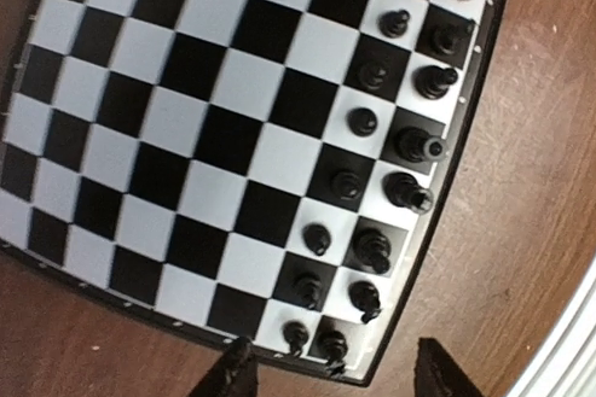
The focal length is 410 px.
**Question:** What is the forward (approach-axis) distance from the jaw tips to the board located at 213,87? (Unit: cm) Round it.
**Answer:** Something like 14 cm.

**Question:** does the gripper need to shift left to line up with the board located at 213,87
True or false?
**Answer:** True

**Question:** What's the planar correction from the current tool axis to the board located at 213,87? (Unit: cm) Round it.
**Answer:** Shift 7 cm to the left and 3 cm up.

